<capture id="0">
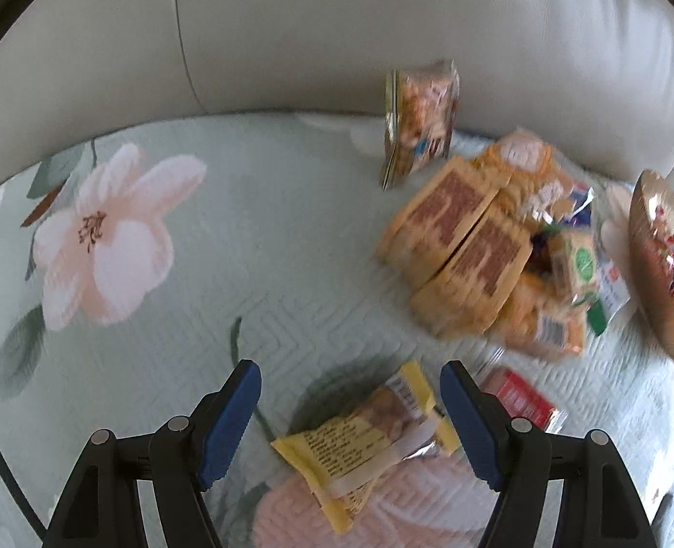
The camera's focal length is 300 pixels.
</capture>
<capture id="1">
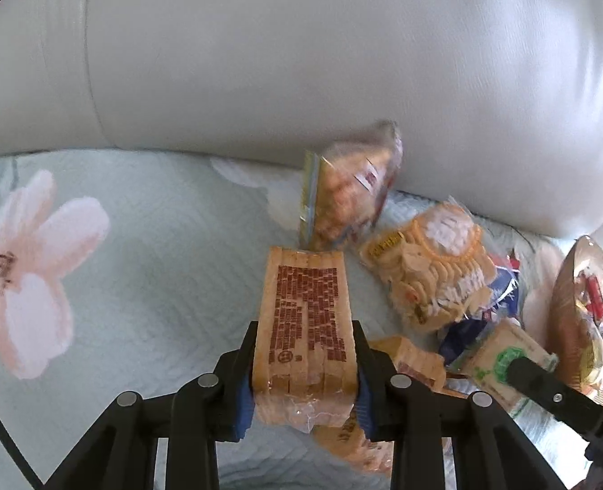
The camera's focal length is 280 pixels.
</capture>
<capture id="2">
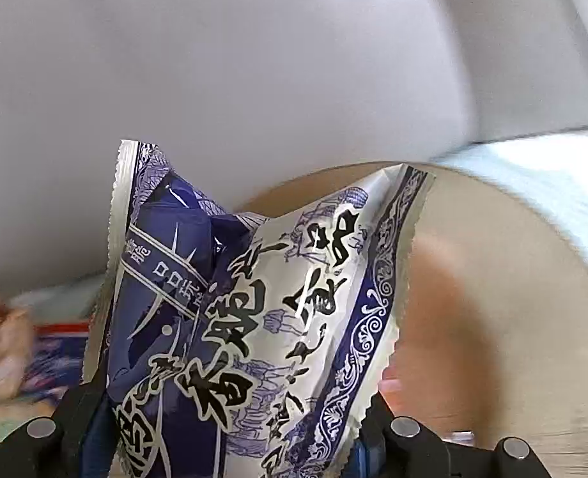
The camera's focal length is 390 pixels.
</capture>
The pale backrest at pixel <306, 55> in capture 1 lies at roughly 5.1 in from the camera.
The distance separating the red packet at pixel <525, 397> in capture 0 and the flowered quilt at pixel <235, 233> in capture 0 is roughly 8.6 in.
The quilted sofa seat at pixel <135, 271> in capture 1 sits 6.3 in from the camera.
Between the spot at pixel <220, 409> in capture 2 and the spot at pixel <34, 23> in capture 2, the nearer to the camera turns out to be the spot at pixel <220, 409> in capture 2.
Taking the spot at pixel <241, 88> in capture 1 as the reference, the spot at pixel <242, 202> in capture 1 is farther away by 2.1 in.
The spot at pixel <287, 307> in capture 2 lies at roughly 3.1 in from the camera.
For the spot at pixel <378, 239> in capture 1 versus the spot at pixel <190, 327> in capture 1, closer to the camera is the spot at pixel <190, 327> in capture 1.
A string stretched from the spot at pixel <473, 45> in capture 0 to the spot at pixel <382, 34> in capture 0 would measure 2.8 in.
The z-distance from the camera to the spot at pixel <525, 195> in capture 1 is 8.6 in.
